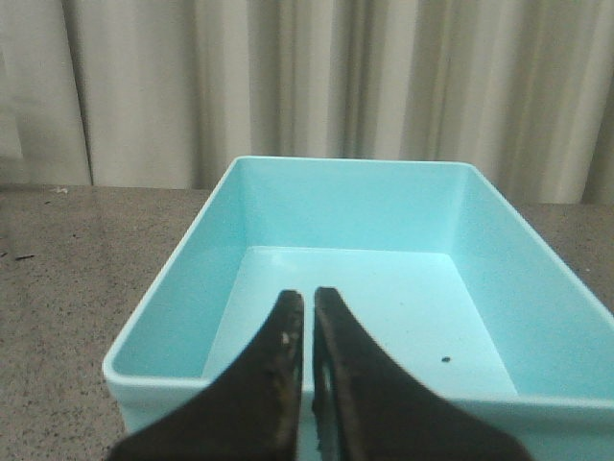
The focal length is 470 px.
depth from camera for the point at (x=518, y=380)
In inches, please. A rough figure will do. 13 inches
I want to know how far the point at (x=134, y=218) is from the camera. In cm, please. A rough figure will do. 58 centimetres
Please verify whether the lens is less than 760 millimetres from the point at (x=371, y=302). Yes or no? yes
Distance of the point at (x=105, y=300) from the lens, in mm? 423 millimetres
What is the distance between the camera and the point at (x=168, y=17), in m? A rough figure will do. 0.59 metres
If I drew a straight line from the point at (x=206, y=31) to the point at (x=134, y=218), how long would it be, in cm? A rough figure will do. 26 centimetres
